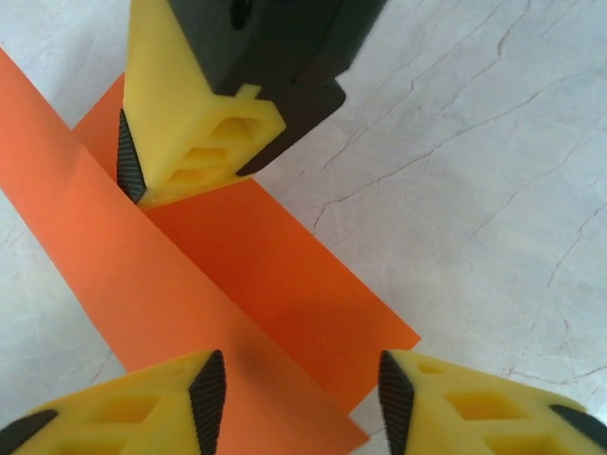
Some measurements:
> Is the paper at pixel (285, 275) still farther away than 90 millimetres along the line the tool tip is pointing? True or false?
false
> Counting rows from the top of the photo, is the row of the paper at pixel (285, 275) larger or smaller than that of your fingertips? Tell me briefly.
The row number is smaller for the paper at pixel (285, 275).
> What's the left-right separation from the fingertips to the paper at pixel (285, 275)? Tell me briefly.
Estimate: 5 millimetres left.
